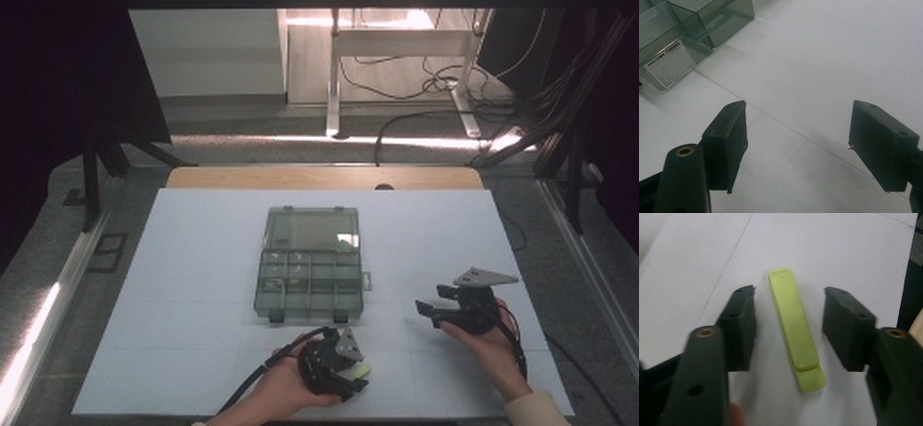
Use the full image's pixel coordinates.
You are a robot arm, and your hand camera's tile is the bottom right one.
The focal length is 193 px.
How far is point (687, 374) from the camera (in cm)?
5.2
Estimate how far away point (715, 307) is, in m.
0.109
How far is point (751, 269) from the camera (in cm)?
11.7
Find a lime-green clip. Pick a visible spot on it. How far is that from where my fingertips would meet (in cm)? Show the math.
Where the fingertips would meet: pixel (785, 311), depth ~ 10.8 cm
Lime-green clip: pixel (797, 329), depth ~ 9.9 cm
Ahead = object depth - fingertip depth = 9.9 - 10.8 = -0.9 cm
Right of the fingertips ~ 0.5 cm
Down from the fingertips ~ 1.0 cm
Total distance = sqrt(ahead**2 + right**2 + down**2) = sqrt((-0.9)**2 + 0.5**2 + 1.0**2) = 1.4 cm
